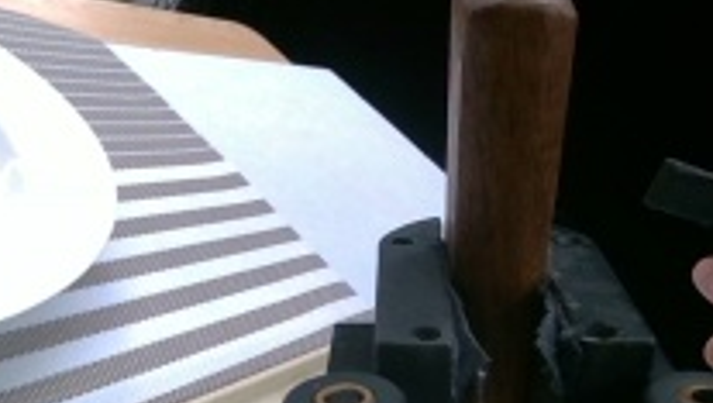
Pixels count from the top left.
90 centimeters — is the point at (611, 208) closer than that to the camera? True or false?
false

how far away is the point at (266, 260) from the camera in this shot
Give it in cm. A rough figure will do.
about 38 centimeters

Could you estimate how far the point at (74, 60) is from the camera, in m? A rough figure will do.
about 0.44 meters

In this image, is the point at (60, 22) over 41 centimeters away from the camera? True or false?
true

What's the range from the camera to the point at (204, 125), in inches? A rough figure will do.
about 18 inches

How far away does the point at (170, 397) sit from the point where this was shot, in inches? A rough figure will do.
about 11 inches

